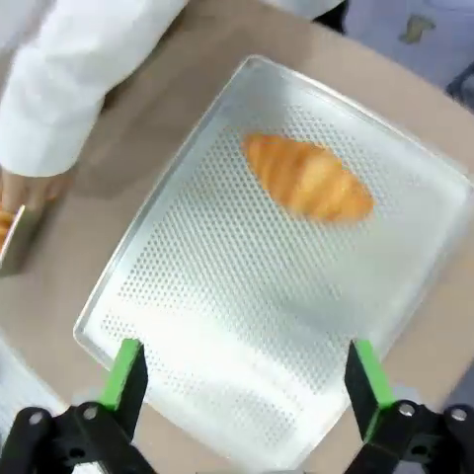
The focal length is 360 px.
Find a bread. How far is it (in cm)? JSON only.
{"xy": [302, 175], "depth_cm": 32.2}
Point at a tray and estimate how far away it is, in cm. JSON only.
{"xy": [245, 298], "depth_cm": 37.5}
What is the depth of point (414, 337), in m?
0.338
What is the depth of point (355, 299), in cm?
35.2
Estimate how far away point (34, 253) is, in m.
0.437
